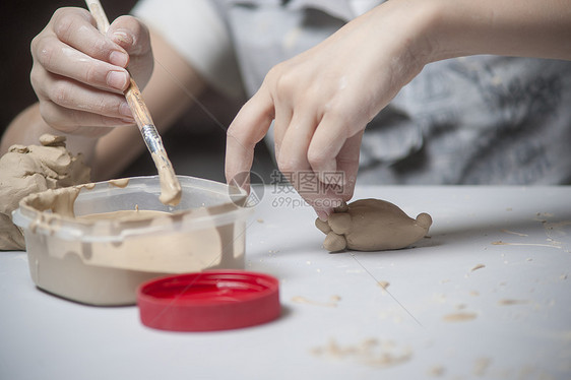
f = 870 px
Estimate the distance from the camera to the surface at (540,153). Answer in a sentence.
The z-distance from the camera to the surface at (540,153) is 79.8 cm.

Determine whether the surface at (488,80) is located at a distance greater than 50 cm from the camera. (Y/N)
Y

As seen in the photo, which lies farther from the camera: the clay animal figurine or the red plastic lid? Answer in a sentence.
In this photo, of the clay animal figurine and the red plastic lid, the more distant one is the clay animal figurine.

Between the clay animal figurine located at (372,227) and the plastic container located at (129,243), what's the distance? Answer in a sentence.
Taking depth into account, the clay animal figurine located at (372,227) and the plastic container located at (129,243) are 16.3 cm apart.

how far apart the red plastic lid located at (208,301) and the surface at (357,66)
Answer in a sentence.
The real-world distance between the red plastic lid located at (208,301) and the surface at (357,66) is approximately 15.9 cm.

How far does the plastic container lie from the point of view of this shot? Answer in a sentence.
The distance between the lens and the plastic container is 44.8 cm.

Distance, the surface at (540,153) to the surface at (103,269)? Answer in a sentence.
Going straight from the surface at (540,153) to the surface at (103,269) covers 48.5 cm.

